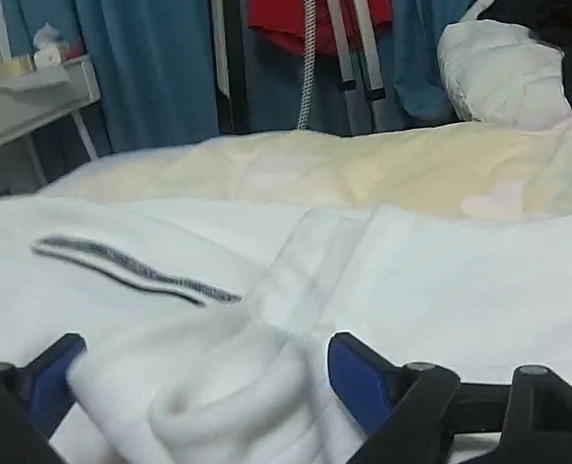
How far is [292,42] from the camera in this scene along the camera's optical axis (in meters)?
1.40

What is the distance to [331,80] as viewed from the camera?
1.44m

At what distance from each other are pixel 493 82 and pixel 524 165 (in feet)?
2.00

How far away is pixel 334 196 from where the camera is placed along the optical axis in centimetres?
41.3

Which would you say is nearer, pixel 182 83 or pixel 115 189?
pixel 115 189

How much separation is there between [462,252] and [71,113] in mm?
1660

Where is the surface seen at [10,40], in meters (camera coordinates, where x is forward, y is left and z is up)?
(1.720, 1.058, 0.759)

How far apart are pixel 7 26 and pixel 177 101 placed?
79.2cm

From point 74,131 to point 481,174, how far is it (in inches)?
67.58

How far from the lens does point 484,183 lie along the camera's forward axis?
0.39 metres

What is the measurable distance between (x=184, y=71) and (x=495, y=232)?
5.056 feet

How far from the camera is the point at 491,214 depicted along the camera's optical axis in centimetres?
35.7

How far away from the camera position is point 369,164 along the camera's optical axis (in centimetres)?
45.4

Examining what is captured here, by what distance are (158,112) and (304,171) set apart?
139.6 cm

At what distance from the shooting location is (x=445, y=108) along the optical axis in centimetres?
132.5

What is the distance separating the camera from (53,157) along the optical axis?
1874 mm

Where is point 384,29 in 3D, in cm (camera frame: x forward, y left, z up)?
(138.2, -29.4, 57.0)

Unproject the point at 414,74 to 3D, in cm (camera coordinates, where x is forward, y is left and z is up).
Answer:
(141.4, -37.8, 44.6)

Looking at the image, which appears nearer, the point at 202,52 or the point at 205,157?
the point at 205,157

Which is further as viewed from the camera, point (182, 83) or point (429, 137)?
point (182, 83)

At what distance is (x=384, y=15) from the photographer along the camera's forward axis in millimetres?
1338

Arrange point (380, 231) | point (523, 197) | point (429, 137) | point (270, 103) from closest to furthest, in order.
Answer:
point (380, 231) < point (523, 197) < point (429, 137) < point (270, 103)

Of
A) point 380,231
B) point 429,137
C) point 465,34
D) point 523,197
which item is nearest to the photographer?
point 380,231
